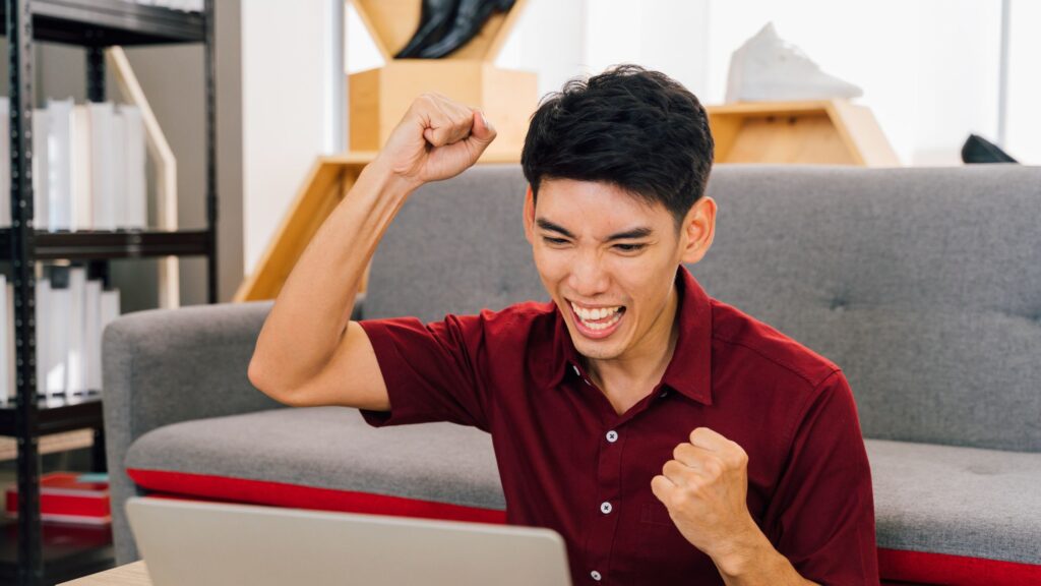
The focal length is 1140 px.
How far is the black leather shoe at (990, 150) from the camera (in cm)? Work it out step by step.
Edge pixels: (962, 161), (1018, 161)
Physical size parallel to the image plane: about 11.2 cm
Apparent size = 1018 - 962 = 56 px
Distance from the camera = focal length * physical size / apparent size = 1140 * 11.2 / 56 = 228.0 cm
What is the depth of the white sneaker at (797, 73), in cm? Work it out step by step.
Edge pixels: (725, 92), (862, 89)
Physical size parallel to the image plane: about 34.5 cm
Apparent size = sqrt((862 - 725)^2 + (92 - 89)^2) = 137 px
Distance from the camera = focal length * physical size / apparent size = 1140 * 34.5 / 137 = 287.1 cm
